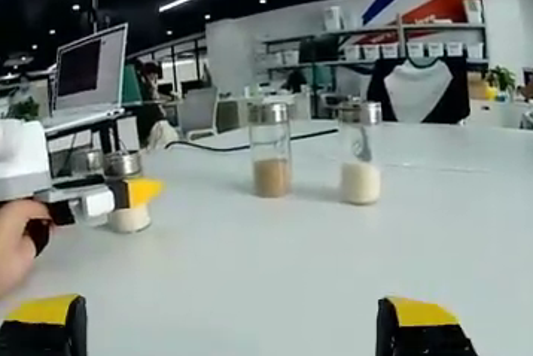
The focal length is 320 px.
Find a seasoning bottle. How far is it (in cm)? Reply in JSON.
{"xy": [270, 131], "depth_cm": 39.9}
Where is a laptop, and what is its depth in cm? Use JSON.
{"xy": [88, 82], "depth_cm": 83.6}
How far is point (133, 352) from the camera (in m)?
0.163
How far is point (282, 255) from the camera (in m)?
0.271
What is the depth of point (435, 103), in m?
0.972
